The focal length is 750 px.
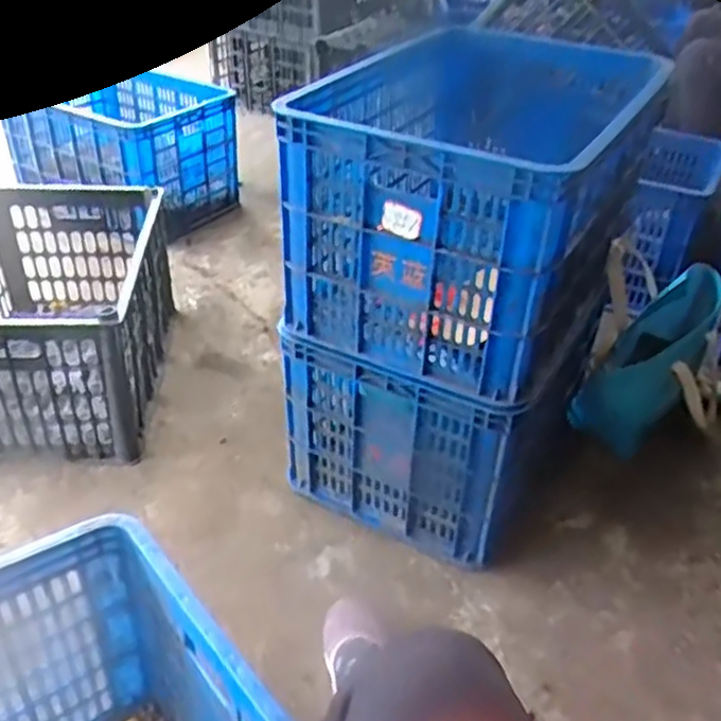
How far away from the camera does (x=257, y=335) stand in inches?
64.81

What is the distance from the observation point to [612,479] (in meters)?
1.165

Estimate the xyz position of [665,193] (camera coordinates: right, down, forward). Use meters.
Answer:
(0.604, -0.331, 1.486)

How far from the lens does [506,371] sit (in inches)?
35.07

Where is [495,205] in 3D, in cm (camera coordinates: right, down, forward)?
(13.9, -15.9, 76.9)

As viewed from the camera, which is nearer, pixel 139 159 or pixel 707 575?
pixel 707 575

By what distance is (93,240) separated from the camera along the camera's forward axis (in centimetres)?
152.1

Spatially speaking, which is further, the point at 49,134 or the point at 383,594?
the point at 49,134

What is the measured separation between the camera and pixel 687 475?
52.85 inches

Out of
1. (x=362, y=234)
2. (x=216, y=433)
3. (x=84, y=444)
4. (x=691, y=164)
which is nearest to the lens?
(x=362, y=234)

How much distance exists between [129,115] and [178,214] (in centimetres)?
41.2

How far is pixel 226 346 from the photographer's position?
1.659 meters

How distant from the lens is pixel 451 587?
111.6 centimetres

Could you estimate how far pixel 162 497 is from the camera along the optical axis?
1.204m

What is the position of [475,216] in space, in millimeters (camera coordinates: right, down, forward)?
(121, -152, 791)

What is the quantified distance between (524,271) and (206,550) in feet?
2.139

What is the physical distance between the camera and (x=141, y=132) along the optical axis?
1.741m

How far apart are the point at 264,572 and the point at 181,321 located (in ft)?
1.898

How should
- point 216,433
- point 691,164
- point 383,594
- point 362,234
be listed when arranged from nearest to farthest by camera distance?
point 362,234, point 383,594, point 216,433, point 691,164

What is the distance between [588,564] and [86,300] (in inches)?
43.83

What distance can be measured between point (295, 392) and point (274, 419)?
0.280 meters

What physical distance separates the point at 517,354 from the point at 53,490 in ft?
2.562

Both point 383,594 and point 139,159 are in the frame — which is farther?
point 139,159
